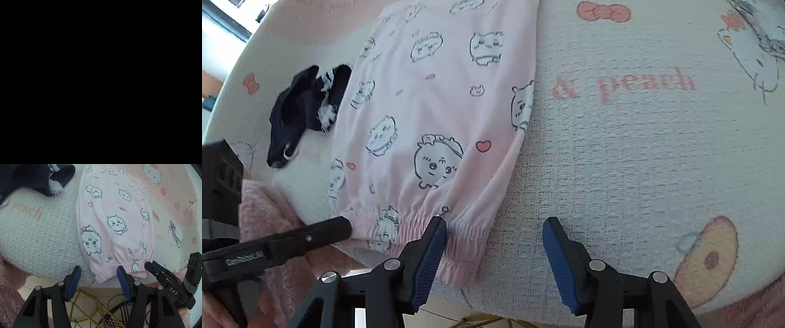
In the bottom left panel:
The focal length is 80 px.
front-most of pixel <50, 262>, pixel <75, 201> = pixel <50, 262>
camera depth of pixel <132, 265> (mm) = 157
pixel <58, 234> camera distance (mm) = 125
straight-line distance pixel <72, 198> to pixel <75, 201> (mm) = 11
